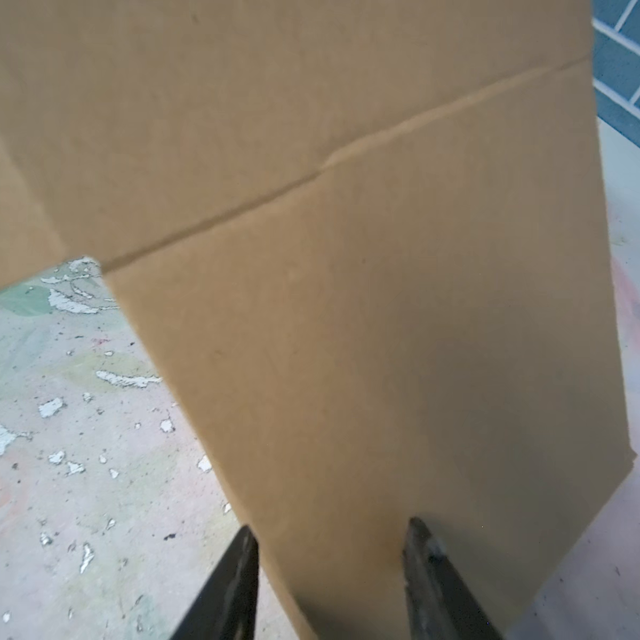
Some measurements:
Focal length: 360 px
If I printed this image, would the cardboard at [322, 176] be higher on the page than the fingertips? Yes.
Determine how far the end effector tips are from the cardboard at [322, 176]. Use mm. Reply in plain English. I estimate 84 millimeters.
